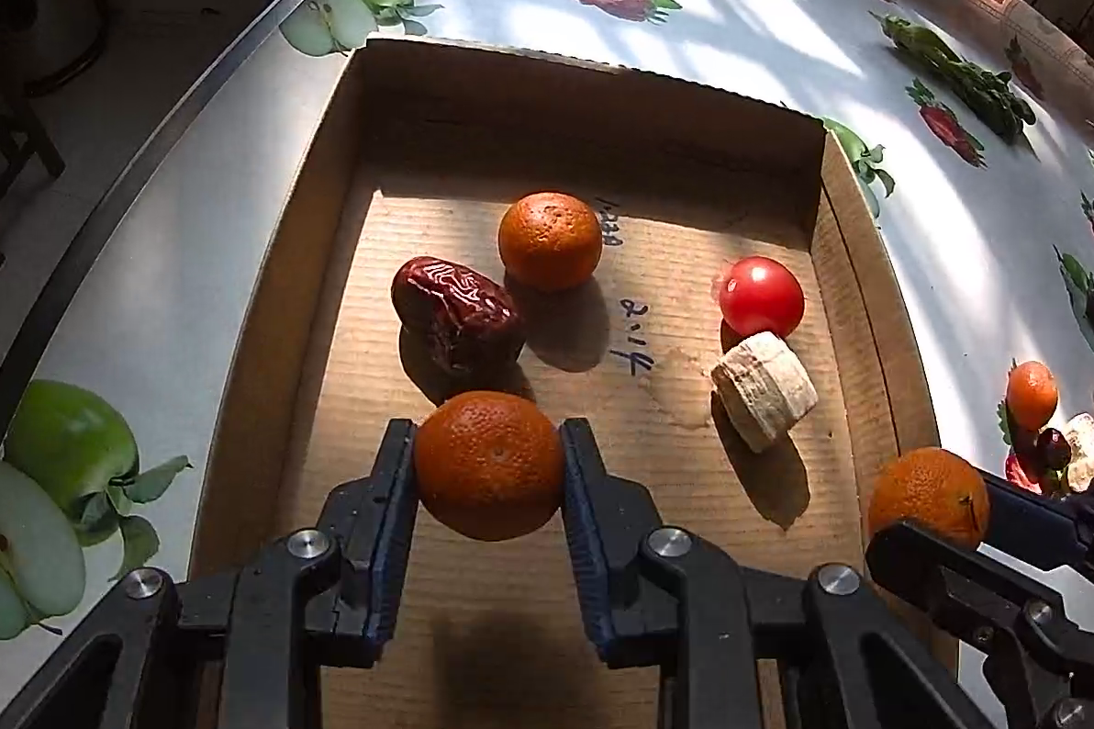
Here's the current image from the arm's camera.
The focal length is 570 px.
<question>Do you know how wide the dark date is?</question>
<answer>Somewhere near 2.6 centimetres.</answer>
<question>What is the real-world size of the dark date at its longest?</question>
<answer>I'd guess 4.1 centimetres.</answer>
<question>The red tomato at 759,297 and the dark date at 463,318: distance?</question>
<answer>~9.6 centimetres</answer>
<question>Estimate how far from the lens the red tomato is.</question>
<answer>Roughly 16.9 centimetres from the viewpoint.</answer>
